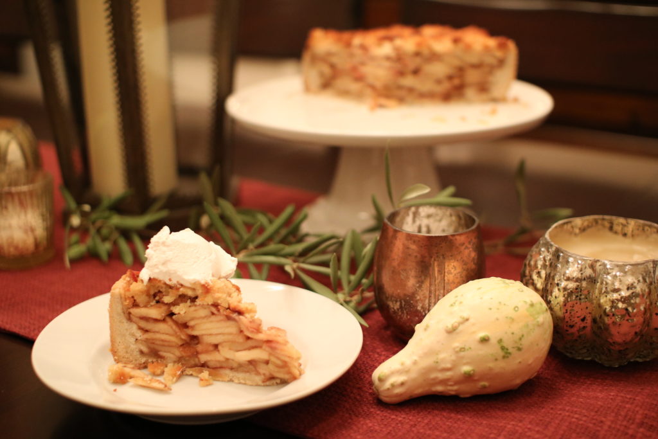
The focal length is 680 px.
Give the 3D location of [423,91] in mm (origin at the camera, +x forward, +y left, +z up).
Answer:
(1066, -148, 201)

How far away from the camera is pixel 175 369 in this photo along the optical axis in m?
0.59

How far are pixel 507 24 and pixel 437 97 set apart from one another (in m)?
0.77

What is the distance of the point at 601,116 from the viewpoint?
188 centimetres

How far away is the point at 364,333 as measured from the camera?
0.71 m

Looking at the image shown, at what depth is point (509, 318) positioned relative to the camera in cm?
57

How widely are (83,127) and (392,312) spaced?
1.94 feet

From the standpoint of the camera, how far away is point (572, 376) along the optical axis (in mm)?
635

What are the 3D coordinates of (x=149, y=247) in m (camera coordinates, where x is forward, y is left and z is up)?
(0.59, 0.16, -0.02)

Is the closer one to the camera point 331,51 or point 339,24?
point 331,51

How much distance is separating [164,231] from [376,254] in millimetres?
218

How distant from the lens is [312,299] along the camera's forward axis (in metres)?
0.66

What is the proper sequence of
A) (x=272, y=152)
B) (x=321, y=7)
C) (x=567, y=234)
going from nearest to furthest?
(x=567, y=234) → (x=272, y=152) → (x=321, y=7)

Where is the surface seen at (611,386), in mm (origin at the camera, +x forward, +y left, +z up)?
(617, -257, -152)

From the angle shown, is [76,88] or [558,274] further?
[76,88]

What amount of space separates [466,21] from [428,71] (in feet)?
2.59

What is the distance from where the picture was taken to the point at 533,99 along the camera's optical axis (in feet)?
3.46

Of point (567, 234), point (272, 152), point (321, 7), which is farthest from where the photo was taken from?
point (321, 7)

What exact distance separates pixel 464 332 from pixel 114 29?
595 mm

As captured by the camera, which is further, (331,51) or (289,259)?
(331,51)

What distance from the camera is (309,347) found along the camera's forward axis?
60cm

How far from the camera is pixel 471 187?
128cm

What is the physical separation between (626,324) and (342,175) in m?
0.50
